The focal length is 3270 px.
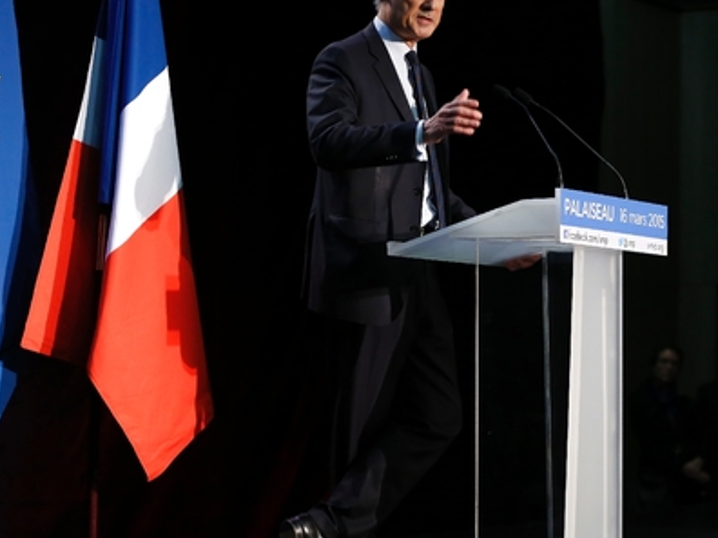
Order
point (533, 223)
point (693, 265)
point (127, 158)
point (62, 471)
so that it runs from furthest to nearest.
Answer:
point (693, 265) → point (62, 471) → point (127, 158) → point (533, 223)

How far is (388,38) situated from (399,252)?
766 mm

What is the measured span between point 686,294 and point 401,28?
1501cm

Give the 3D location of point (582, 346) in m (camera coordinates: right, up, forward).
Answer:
(0.42, -0.15, 6.16)

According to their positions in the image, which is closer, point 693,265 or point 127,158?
point 127,158

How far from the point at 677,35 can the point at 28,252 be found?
50.1 ft

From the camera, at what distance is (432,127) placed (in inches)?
245

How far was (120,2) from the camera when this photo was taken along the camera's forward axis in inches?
282

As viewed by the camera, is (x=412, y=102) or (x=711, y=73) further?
(x=711, y=73)

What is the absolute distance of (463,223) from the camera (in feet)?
19.7

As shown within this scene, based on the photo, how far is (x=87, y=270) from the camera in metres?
7.25

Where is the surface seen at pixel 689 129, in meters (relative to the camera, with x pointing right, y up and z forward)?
(2.24, 0.95, 22.12)

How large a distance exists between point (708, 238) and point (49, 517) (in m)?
13.1

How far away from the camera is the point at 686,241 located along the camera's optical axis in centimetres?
2202

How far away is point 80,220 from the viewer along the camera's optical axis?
7213mm

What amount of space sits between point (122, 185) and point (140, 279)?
0.75 ft

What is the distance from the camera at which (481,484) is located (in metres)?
6.27

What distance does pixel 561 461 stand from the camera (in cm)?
619

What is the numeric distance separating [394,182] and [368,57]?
0.29 meters

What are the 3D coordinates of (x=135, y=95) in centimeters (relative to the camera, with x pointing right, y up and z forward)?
(-49, 38, 710)

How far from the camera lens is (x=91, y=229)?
7.24 m

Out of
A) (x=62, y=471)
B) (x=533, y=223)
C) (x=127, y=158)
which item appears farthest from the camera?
(x=62, y=471)
